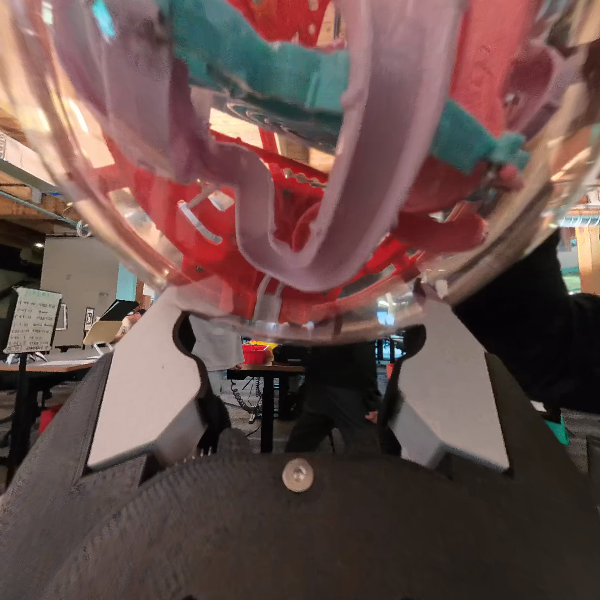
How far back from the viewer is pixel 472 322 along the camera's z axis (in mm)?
316

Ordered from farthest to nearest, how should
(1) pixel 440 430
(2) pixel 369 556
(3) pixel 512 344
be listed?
(3) pixel 512 344
(1) pixel 440 430
(2) pixel 369 556

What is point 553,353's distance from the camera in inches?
12.06

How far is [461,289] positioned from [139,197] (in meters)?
0.10

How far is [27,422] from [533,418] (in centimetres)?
288.5

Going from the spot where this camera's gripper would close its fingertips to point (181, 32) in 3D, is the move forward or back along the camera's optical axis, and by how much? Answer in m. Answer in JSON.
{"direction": "back", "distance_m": 0.107}

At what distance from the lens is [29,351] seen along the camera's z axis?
129.6 centimetres

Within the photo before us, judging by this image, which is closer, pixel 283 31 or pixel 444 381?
pixel 283 31

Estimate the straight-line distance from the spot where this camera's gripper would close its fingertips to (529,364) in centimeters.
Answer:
34.5

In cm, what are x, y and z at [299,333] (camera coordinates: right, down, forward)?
(0.0, 1.2, 9.0)

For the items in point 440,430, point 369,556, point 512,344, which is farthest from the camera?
point 512,344

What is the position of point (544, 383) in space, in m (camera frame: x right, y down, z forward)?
(0.312, 0.107, 0.322)

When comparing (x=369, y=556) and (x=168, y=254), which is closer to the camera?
(x=369, y=556)

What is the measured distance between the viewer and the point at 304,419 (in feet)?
5.51

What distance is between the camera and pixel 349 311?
8.7cm

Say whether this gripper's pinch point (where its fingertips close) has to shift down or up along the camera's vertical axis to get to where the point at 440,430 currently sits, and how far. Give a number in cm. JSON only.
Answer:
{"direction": "down", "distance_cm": 4.7}

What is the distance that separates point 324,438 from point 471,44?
6.239 feet

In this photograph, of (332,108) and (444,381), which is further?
(444,381)

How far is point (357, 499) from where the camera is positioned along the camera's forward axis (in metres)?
0.05

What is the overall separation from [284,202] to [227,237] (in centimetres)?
2.1

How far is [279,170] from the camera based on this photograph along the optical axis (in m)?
0.07

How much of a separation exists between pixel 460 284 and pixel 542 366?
35.0 cm

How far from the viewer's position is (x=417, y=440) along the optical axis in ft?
0.21

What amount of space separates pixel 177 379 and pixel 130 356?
0.83 inches

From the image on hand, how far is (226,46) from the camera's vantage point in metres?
0.04

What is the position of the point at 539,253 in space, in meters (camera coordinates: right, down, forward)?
(0.263, -0.051, 0.277)

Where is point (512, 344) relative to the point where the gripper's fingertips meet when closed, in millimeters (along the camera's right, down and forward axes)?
(262, 71, 160)
